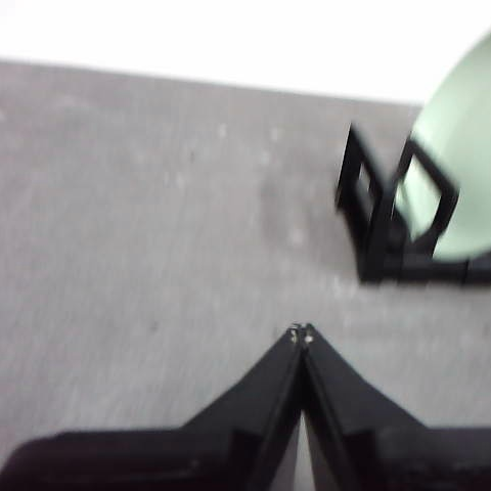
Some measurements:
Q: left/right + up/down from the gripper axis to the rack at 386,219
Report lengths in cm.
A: Move 5.9 cm to the right and 2.4 cm down.
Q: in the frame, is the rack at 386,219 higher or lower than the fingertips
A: In the frame, the rack at 386,219 appears higher than the fingertips.
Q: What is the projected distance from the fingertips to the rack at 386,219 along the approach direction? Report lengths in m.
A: Approx. 0.193 m.
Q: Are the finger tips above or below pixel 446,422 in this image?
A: The finger tips appear above pixel 446,422 in the image.
